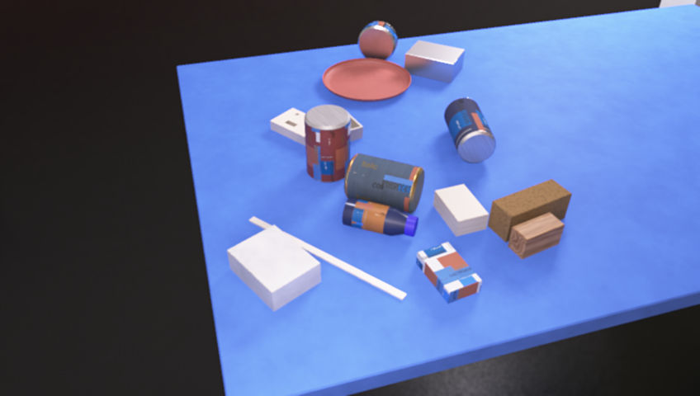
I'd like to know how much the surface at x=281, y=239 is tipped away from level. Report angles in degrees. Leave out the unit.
0
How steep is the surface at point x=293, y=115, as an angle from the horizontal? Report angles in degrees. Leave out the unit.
2
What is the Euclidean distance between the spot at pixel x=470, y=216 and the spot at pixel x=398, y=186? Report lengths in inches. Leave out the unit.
5
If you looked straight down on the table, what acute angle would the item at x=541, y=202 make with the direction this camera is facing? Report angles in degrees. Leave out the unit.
62
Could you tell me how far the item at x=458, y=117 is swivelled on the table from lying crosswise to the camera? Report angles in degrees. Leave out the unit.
85
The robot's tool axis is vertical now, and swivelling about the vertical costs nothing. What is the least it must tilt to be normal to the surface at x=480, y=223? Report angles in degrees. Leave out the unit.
90
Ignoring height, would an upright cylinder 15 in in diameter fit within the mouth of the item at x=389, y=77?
No.
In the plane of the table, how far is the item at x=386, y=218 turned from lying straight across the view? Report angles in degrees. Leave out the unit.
20
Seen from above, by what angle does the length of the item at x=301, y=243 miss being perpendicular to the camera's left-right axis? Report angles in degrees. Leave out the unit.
55
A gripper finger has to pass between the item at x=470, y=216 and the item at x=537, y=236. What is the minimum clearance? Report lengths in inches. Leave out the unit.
2
